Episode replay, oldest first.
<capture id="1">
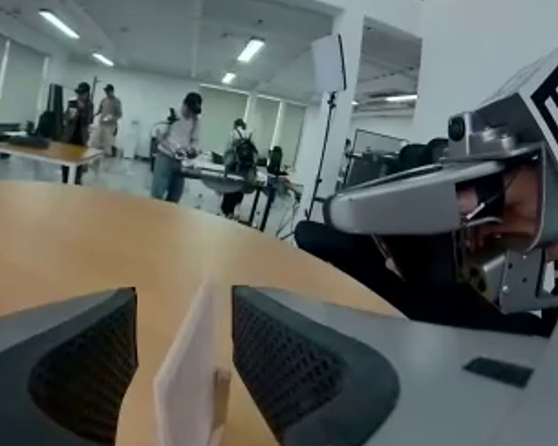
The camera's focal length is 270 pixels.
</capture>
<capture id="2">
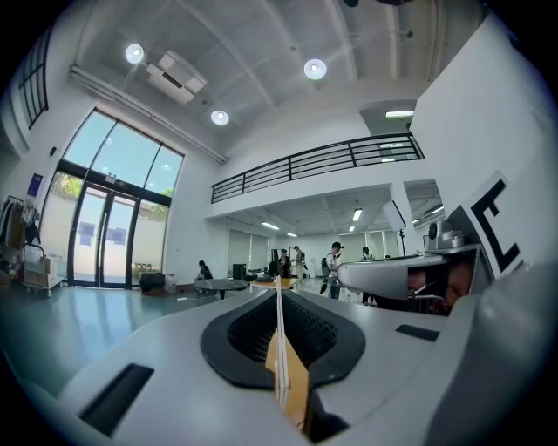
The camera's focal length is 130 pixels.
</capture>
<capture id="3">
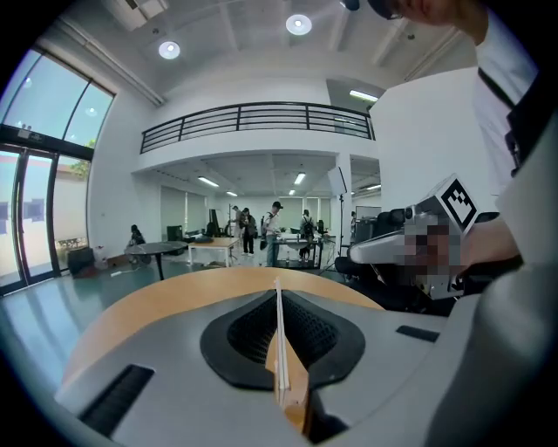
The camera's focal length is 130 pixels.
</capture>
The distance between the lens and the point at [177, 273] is 232 cm.
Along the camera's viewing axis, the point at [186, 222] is 481 cm out.
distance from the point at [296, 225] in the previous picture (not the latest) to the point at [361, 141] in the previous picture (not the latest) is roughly 386 cm
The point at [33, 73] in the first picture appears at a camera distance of 360 cm.
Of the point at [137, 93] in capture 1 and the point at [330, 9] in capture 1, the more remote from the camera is the point at [137, 93] in capture 1.
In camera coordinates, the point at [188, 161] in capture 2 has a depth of 354 cm.
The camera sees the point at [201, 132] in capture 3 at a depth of 228 cm.
